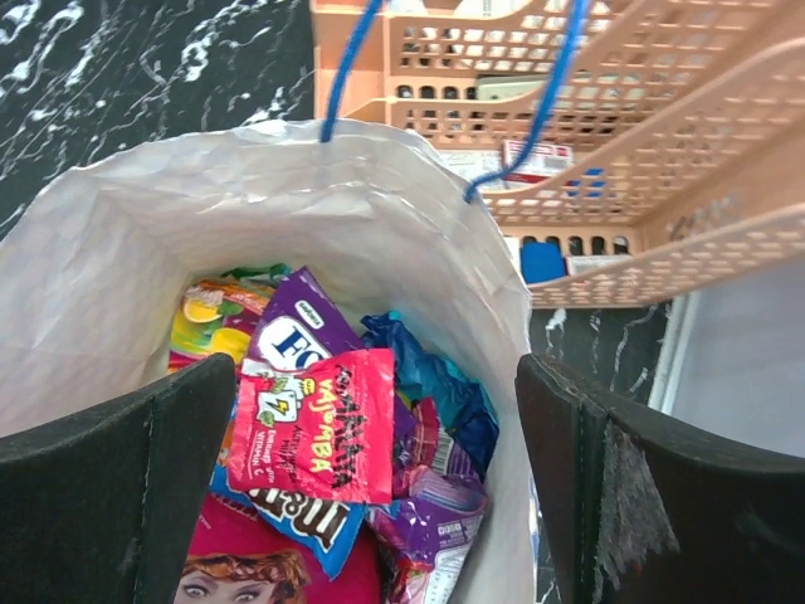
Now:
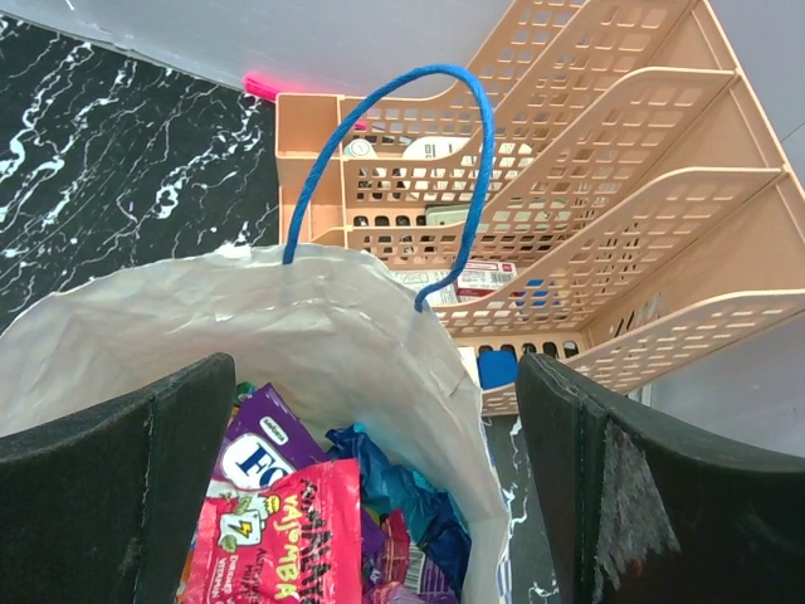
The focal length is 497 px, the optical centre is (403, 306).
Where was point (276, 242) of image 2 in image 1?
[312, 115]
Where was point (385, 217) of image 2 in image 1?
[431, 87]
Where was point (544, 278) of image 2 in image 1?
[603, 168]
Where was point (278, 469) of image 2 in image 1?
[314, 353]
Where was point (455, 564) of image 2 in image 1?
[482, 450]
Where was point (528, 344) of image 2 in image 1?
[576, 237]
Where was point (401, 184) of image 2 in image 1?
[452, 48]
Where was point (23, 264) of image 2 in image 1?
[52, 128]
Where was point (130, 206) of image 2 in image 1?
[156, 66]
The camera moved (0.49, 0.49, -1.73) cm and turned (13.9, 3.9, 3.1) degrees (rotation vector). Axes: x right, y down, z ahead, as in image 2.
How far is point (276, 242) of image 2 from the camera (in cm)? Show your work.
In image 1: (312, 115)
Lens distortion: small
Without the rotation = (312, 115) rotated by (-13.9, -3.9, -3.1) degrees = (276, 248)
Shift in y = 248 - 242 = 6 px, too small to triangulate
Estimated depth ≈ 53.3 cm
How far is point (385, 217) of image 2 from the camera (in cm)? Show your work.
In image 1: (431, 87)
Lens distortion: small
Without the rotation = (431, 87) rotated by (-13.9, -3.9, -3.1) degrees = (388, 219)
Shift in x = 388 - 385 = 3 px, too small to triangulate
Estimated depth ≈ 55.7 cm
